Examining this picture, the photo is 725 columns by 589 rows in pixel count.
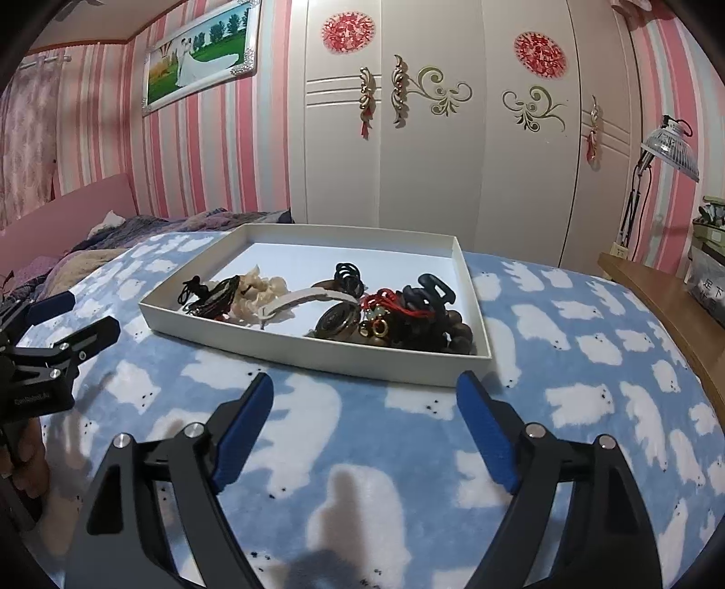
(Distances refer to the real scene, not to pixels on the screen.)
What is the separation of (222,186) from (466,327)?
7.038 feet

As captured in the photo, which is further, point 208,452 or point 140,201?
point 140,201

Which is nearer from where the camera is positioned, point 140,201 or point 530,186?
point 530,186

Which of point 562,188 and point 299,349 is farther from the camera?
point 562,188

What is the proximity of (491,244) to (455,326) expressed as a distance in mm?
963

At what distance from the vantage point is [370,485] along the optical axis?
13.1cm

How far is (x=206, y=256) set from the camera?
12.98 inches

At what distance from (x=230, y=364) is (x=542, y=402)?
25.2 centimetres

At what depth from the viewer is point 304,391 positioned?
0.191 m

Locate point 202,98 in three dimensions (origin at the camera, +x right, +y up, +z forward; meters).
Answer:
(-1.222, 1.513, 1.452)

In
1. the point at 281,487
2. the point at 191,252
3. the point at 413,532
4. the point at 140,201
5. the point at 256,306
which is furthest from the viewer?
the point at 140,201

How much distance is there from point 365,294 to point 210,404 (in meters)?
0.191

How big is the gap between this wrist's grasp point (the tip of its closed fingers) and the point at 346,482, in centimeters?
6.9

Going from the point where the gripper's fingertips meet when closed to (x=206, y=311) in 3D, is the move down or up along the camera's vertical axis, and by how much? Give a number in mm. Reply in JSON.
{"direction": "up", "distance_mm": 23}

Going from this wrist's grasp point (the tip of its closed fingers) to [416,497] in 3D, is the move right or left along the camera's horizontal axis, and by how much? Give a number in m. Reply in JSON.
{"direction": "right", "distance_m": 0.028}

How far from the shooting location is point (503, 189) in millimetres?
924

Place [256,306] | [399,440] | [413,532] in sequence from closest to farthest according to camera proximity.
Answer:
[413,532], [399,440], [256,306]

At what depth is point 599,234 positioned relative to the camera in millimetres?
863

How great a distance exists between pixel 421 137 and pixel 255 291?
0.924 metres

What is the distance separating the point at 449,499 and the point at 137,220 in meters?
2.387

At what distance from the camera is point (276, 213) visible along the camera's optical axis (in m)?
1.557

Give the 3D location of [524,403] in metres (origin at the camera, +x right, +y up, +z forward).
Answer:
(0.121, -0.080, 0.174)

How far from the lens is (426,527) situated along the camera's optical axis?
107 mm

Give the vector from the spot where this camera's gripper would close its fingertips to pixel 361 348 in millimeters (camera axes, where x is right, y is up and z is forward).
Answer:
(-2, 3, 56)

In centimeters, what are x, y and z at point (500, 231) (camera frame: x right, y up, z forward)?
(55.6, 26.8, 100.7)

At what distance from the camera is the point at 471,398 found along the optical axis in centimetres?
9.6

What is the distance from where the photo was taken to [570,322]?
251 millimetres
